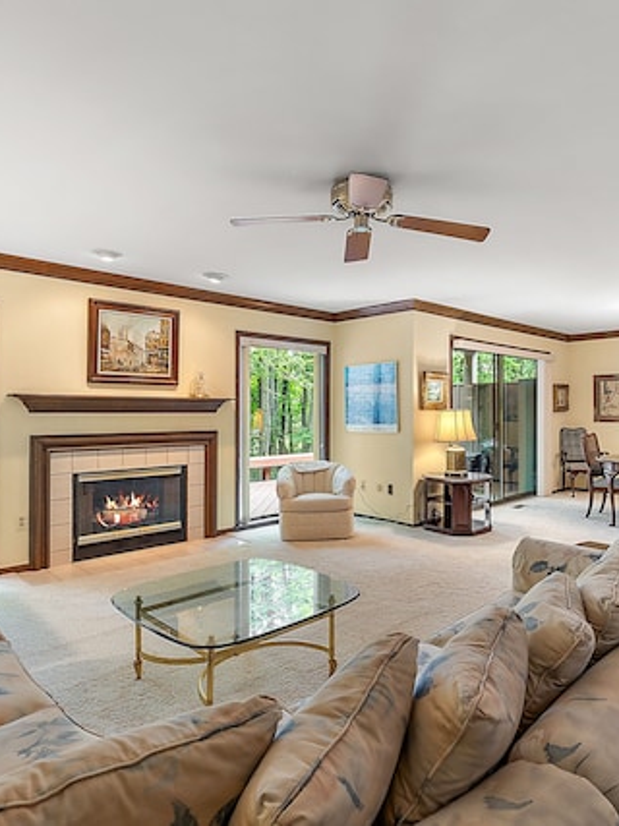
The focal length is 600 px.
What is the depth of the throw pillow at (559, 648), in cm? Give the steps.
Opposite edges: (562, 572), (522, 723)
Real span ~ 34.2 cm
Span in the image = sqrt((562 - 522)**2 + (723 - 572)**2) = 156 px
Depth = focal length * real span / span in the image = 600 * 34.2 / 156 = 131.5 cm
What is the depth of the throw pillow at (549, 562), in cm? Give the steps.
Opposite edges: (514, 548), (598, 558)
Real span ~ 36.5 cm
Span in the image = sqrt((598 - 514)**2 + (558 - 548)**2) = 85 px
Depth = focal length * real span / span in the image = 600 * 36.5 / 85 = 257.6 cm
